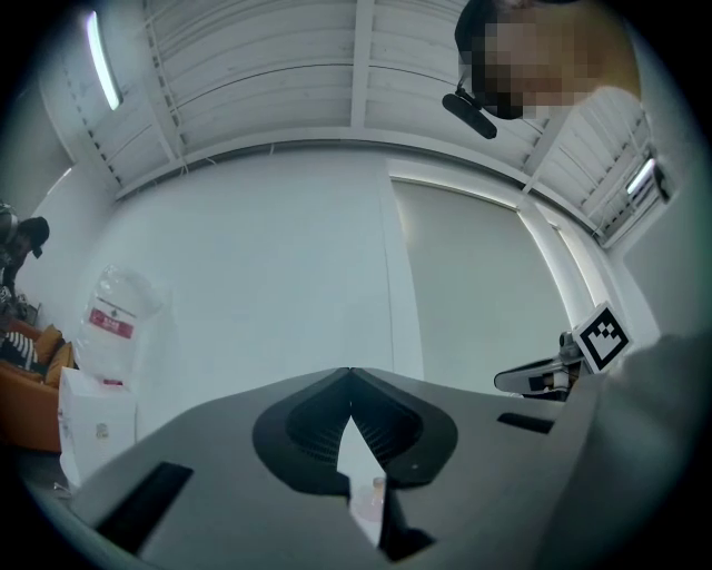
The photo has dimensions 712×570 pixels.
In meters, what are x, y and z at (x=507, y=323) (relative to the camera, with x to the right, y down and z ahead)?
(0.756, 0.187, 0.652)

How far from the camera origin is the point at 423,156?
109.5 cm

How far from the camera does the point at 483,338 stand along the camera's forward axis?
0.615 meters

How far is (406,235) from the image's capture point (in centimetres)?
86.4

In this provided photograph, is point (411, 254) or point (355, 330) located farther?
point (411, 254)

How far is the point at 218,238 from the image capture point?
64.8cm

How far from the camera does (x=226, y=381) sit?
397 mm

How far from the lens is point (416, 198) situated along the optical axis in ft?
3.388

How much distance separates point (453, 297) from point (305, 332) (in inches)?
25.26

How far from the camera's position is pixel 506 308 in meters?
0.689

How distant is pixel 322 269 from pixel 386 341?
33.0 cm

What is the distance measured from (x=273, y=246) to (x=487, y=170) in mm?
1895

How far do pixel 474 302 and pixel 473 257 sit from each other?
287 mm

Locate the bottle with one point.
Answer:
(374, 493)

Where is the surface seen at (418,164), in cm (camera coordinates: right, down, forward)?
(46.7, -89.4, 102.9)

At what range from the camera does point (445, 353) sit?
0.584m

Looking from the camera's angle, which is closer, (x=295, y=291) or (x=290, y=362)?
(x=290, y=362)

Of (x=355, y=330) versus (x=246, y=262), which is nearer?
(x=355, y=330)
